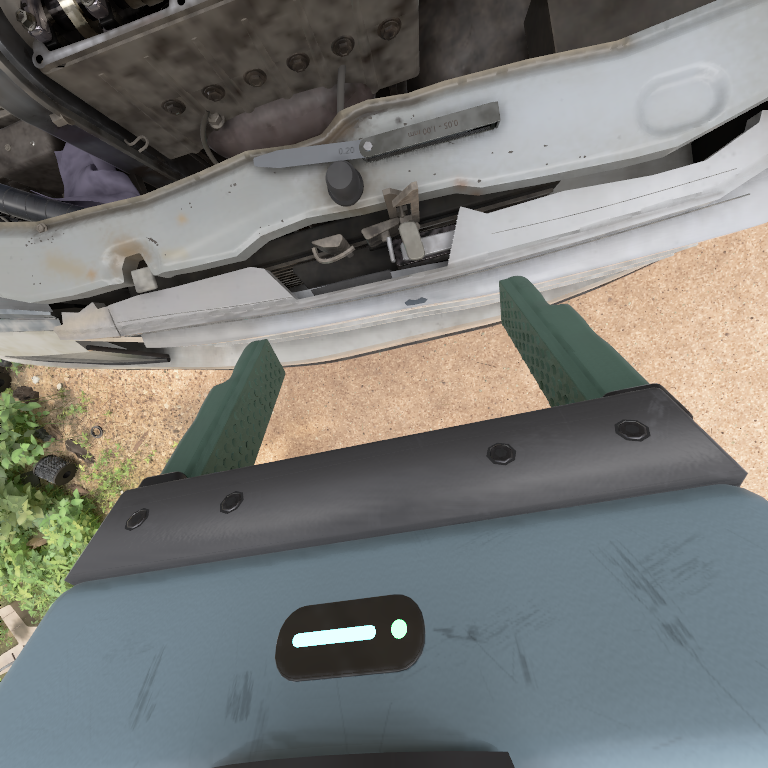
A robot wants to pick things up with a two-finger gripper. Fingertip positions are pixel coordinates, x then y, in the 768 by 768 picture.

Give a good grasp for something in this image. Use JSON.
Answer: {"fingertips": [[320, 202], [370, 168]]}

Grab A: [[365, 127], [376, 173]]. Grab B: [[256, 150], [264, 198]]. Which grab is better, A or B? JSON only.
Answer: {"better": "A", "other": "slips"}

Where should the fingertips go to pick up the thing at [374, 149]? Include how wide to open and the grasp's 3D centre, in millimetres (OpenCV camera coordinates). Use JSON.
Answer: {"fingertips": [[370, 125], [376, 176]], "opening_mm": 37, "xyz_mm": [-8, -180, 269]}

